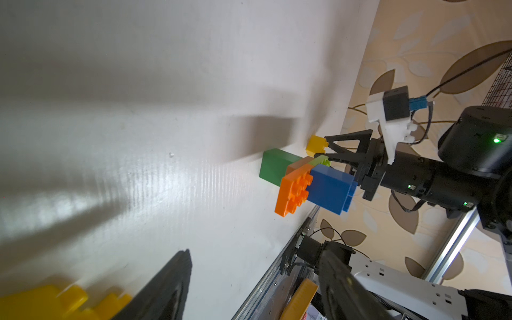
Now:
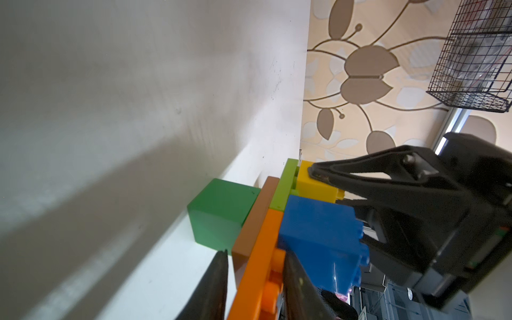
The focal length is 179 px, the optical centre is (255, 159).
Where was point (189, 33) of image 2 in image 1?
[296, 67]
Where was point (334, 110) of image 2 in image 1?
hidden
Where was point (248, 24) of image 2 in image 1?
[317, 72]
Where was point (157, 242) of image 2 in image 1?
[256, 148]
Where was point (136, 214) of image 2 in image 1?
[258, 127]
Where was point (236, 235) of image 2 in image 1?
[290, 163]
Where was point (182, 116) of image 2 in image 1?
[282, 99]
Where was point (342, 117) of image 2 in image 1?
hidden
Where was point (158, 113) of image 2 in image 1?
[278, 92]
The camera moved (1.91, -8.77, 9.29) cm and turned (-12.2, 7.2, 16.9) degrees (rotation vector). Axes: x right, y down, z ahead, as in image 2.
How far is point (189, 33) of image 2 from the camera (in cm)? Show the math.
Match in image 1: (296, 67)
Lens distortion: small, but non-square pixels can throw off triangulation
Depth by eye: about 9.1 cm
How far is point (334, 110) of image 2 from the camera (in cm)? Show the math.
Match in image 1: hidden, so can't triangulate
Depth by eye: about 60.2 cm
